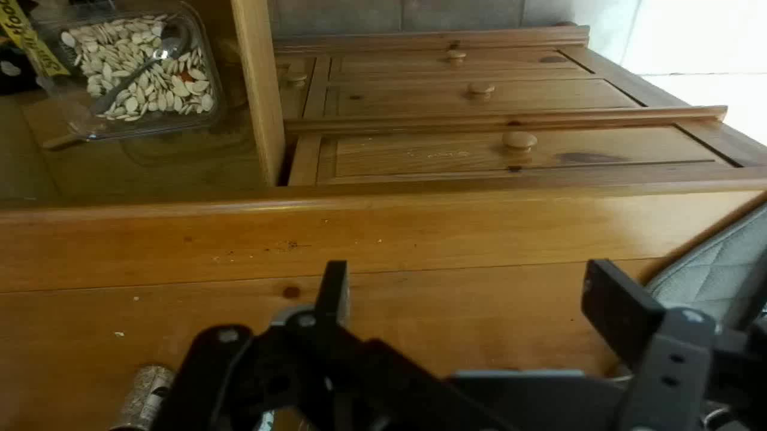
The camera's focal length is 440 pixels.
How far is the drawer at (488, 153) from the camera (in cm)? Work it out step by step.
Real span: about 52.1 cm
Edges: (315, 160), (703, 146)
Span in pixels = sqrt((703 - 315)^2 + (160 - 146)^2) = 388 px
Distance = focal length * real span / span in pixels = 440 * 52.1 / 388 = 59.1 cm
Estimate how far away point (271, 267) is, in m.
0.425
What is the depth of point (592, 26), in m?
1.162
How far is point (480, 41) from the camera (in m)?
1.018
